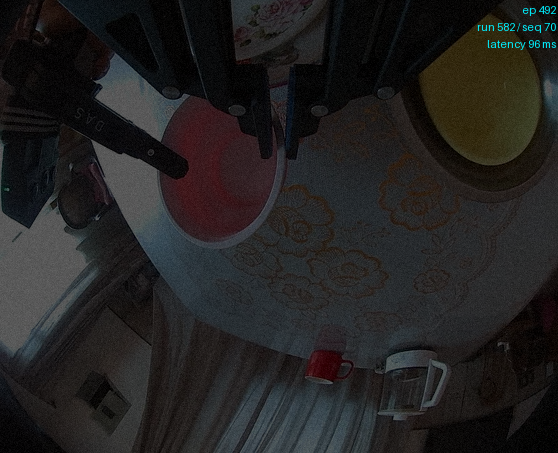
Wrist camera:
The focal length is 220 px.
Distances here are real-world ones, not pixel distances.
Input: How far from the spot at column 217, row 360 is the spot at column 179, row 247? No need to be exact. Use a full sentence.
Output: The distance of the spot at column 179, row 247 from the spot at column 217, row 360 is about 1405 mm.
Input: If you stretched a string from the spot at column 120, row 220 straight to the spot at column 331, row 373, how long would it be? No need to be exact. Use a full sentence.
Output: The distance of the spot at column 120, row 220 from the spot at column 331, row 373 is about 2437 mm.
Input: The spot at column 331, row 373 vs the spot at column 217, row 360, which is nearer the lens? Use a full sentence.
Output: Between the spot at column 331, row 373 and the spot at column 217, row 360, the lens is nearest to the spot at column 331, row 373.
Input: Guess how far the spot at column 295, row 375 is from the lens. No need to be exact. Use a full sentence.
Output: The camera depth at the spot at column 295, row 375 is 1271 mm.
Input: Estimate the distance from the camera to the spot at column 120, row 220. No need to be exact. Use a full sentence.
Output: The distance between the camera and the spot at column 120, row 220 comes out to 1900 mm.
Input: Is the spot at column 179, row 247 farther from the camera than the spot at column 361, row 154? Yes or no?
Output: Yes
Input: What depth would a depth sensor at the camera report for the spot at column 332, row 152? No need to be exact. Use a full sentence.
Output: The camera sees the spot at column 332, row 152 at a depth of 193 mm.
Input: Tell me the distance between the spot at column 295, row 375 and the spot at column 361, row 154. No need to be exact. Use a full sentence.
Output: Measured in 3D, the distance from the spot at column 295, row 375 to the spot at column 361, row 154 is 1709 mm.
